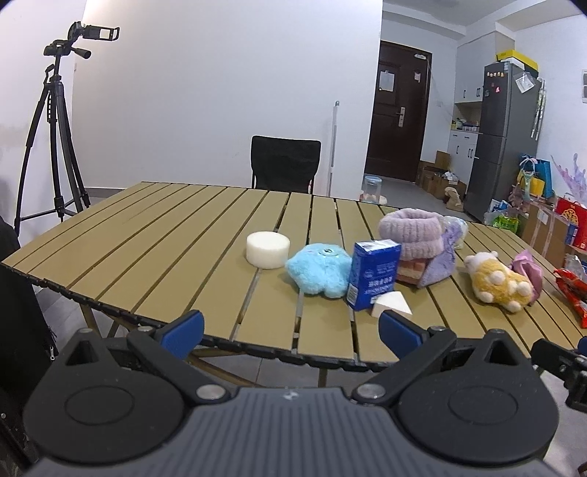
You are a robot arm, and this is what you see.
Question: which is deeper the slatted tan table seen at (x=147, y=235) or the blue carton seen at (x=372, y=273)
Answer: The slatted tan table

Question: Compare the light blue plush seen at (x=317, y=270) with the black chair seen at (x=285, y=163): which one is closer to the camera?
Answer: The light blue plush

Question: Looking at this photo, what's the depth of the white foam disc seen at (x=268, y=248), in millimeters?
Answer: 359 mm

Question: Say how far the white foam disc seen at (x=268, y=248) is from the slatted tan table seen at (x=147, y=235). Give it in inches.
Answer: 9.0 in

